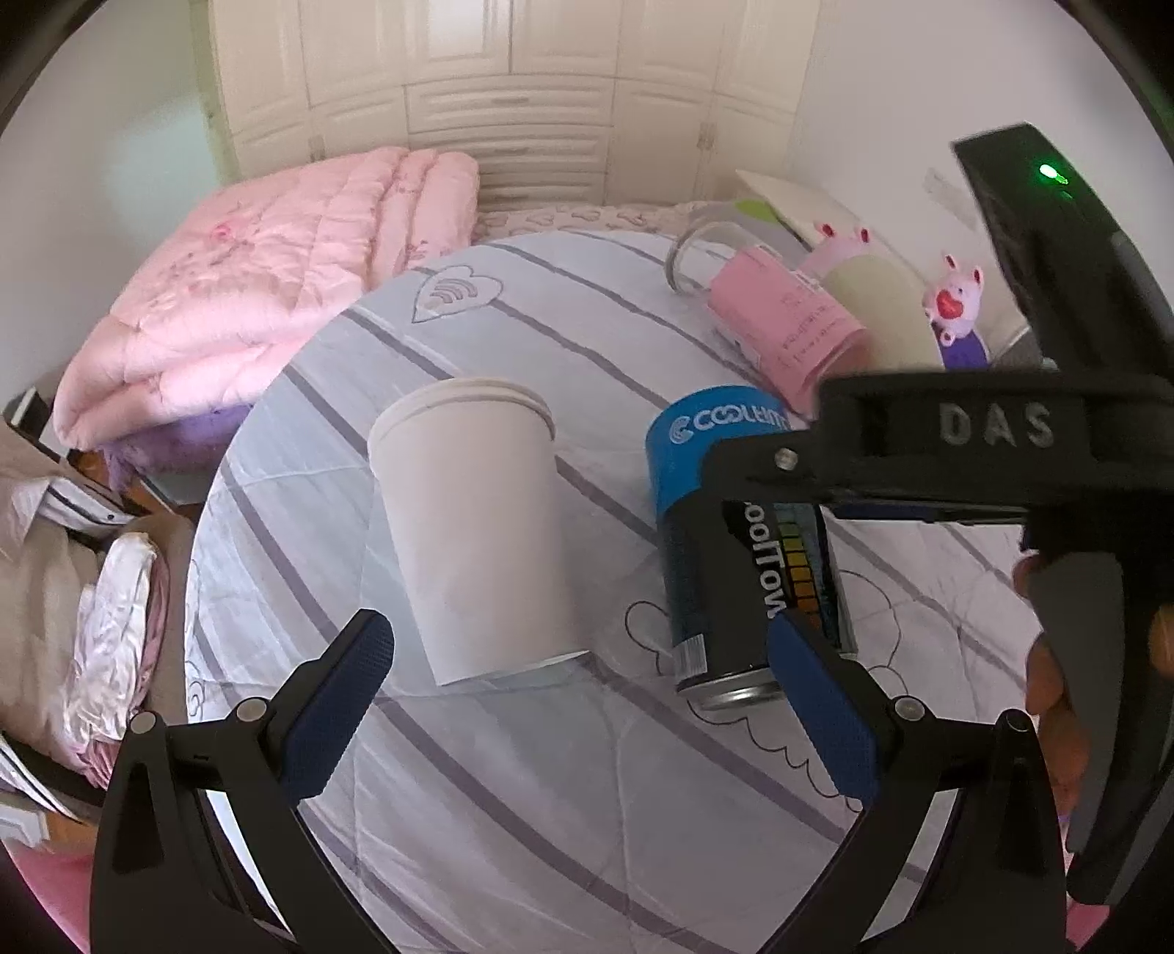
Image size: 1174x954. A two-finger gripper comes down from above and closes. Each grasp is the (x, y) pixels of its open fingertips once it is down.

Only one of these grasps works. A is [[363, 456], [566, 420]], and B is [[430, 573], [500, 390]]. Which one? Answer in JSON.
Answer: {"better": "A", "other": "slips"}

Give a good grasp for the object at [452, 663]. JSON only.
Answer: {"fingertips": [[368, 567], [594, 528]]}

